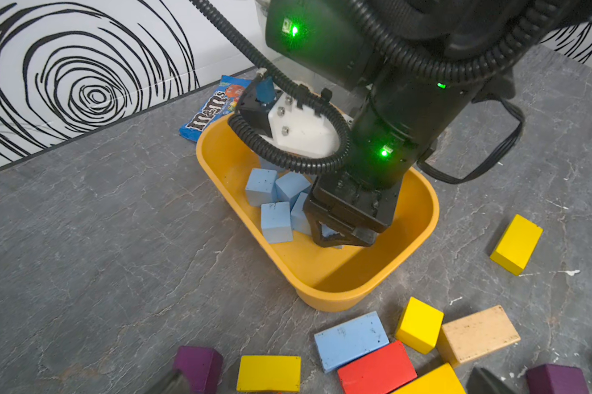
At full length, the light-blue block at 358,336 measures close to 2.3 in.
